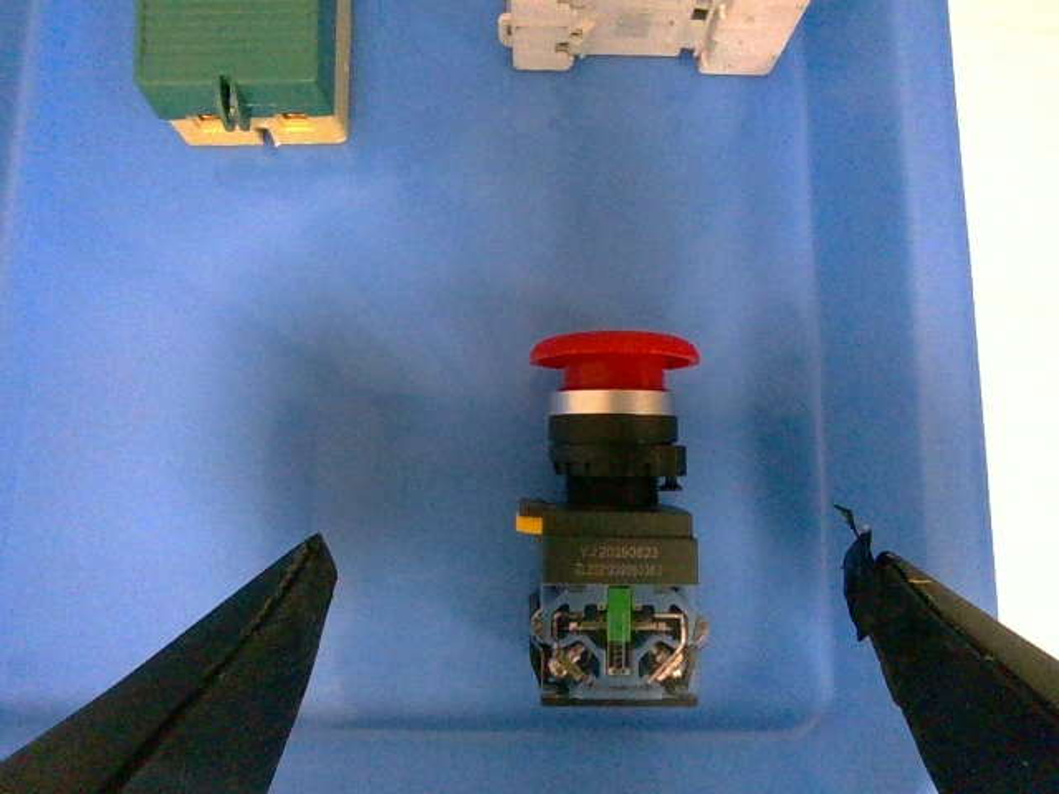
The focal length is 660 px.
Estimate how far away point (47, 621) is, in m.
0.162
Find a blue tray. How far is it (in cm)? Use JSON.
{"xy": [331, 414], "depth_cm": 17.0}
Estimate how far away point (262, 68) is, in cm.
15.0
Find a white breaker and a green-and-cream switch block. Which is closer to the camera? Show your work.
White breaker: at (654, 30), depth: about 17.5 cm
Green-and-cream switch block: at (240, 66), depth: about 15.0 cm
Comparison: 15.0 < 17.5
Closer: green-and-cream switch block
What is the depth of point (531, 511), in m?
0.140
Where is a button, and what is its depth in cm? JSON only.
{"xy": [613, 513], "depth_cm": 13.4}
